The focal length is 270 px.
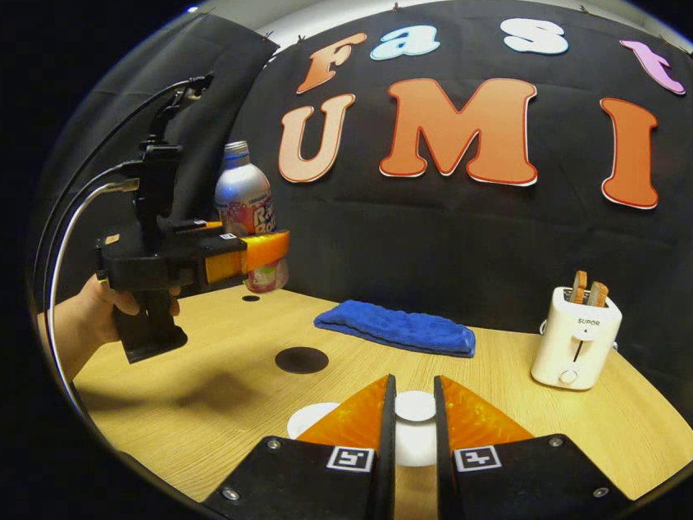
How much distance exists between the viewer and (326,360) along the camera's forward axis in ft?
1.503

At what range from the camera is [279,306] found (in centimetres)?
76.2

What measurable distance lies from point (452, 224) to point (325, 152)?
0.464 meters

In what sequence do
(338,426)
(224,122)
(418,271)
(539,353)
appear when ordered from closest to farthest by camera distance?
(338,426), (539,353), (418,271), (224,122)

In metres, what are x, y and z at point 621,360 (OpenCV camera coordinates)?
(0.533, 0.241, 0.265)

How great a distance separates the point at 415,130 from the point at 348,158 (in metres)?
0.214

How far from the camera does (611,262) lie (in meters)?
0.330

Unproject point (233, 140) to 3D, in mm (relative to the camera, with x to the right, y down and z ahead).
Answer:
(-591, -639, 1074)

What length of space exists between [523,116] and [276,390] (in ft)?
2.504

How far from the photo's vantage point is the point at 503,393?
1.007 feet

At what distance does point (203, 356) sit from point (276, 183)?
27.75 inches

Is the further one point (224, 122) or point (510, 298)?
point (224, 122)

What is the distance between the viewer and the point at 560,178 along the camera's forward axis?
1.234ft

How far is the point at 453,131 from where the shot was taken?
1.675 ft

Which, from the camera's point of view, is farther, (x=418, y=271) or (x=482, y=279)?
(x=418, y=271)

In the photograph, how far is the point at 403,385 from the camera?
371 millimetres

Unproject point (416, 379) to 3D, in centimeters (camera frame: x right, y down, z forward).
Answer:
(10.7, 22.9, 38.7)

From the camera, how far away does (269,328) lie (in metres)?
0.591

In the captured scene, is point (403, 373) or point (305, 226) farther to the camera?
point (305, 226)

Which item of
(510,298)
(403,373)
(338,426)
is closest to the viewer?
(338,426)

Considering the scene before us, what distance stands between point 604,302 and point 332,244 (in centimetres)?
69.2

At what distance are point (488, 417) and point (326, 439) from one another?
71 millimetres

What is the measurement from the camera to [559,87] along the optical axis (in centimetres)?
31.2
